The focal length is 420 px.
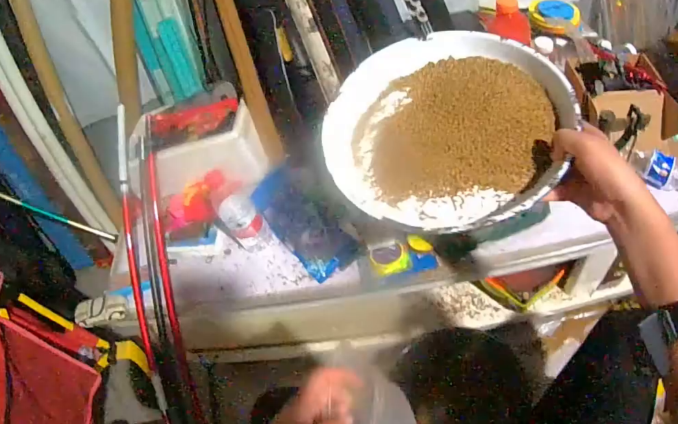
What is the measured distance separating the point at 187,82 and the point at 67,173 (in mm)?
517

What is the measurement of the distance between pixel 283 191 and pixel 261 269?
157 mm

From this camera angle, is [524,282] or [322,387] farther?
[524,282]

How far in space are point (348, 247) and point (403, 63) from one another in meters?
0.361

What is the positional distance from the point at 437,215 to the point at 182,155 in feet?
1.982

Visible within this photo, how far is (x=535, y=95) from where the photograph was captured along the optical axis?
399 millimetres

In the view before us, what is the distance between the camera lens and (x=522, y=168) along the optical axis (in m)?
0.379

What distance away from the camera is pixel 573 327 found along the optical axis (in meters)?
0.934

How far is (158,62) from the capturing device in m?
1.028

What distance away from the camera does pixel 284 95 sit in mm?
817

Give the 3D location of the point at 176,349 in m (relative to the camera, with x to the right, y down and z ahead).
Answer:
(-0.330, 0.275, 0.766)

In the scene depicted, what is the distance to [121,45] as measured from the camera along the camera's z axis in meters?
0.947

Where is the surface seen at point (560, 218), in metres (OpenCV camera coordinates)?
(0.389, 0.012, 0.668)

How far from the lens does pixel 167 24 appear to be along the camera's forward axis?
0.935m

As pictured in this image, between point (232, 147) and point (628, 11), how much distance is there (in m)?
1.115

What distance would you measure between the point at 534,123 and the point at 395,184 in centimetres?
15.7

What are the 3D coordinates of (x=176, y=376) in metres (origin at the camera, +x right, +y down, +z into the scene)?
(-0.341, 0.340, 0.776)

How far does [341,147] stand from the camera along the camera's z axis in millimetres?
445

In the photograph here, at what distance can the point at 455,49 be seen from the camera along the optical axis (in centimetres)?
48.2
